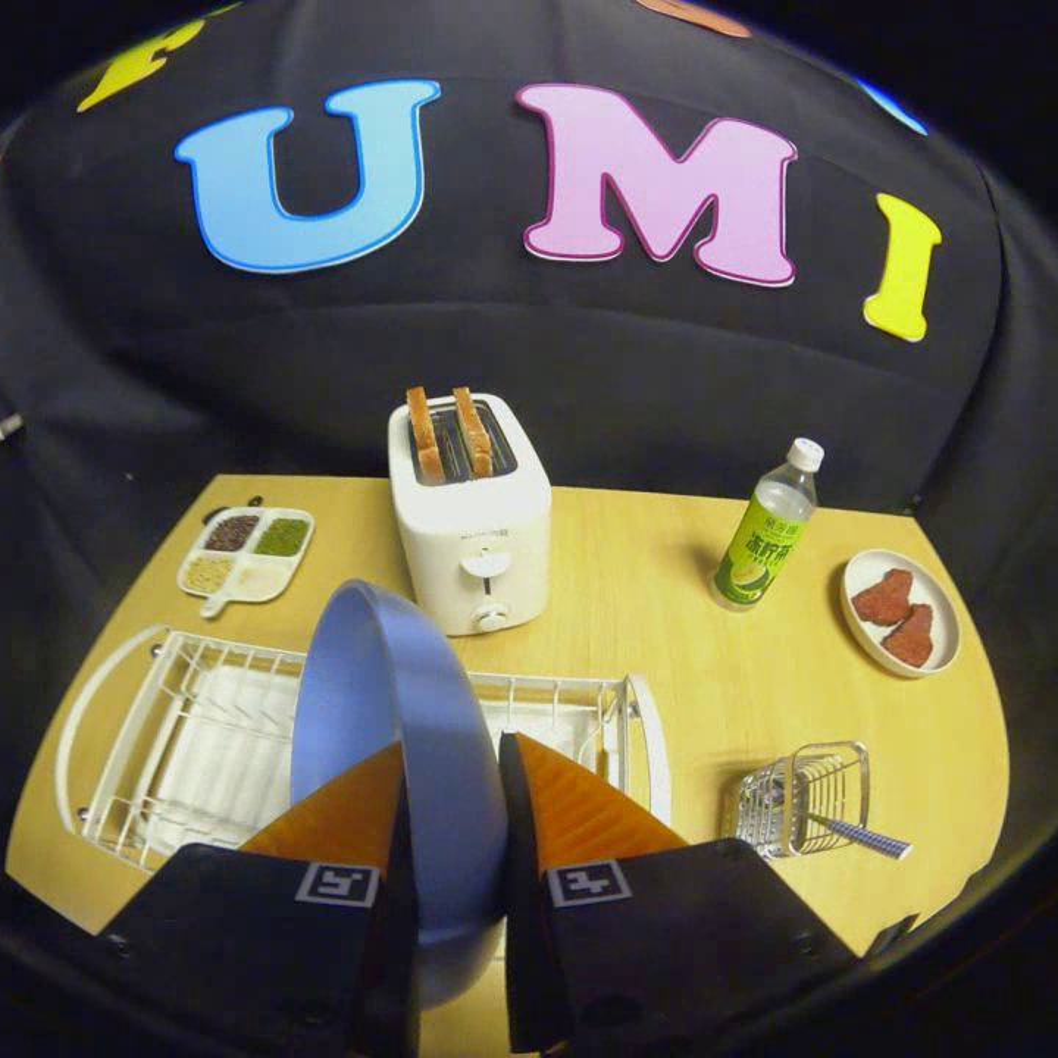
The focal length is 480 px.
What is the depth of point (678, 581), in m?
0.481
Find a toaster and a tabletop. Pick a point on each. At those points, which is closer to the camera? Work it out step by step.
Toaster: pixel (472, 531), depth: about 34.5 cm
Tabletop: pixel (664, 645), depth: about 42.1 cm
Comparison: 34.5 < 42.1
Closer to the camera: toaster
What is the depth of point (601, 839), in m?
0.078
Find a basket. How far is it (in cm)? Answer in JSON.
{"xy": [804, 800], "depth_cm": 26.1}
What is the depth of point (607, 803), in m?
0.093
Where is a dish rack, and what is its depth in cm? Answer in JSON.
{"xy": [178, 751], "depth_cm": 33.7}
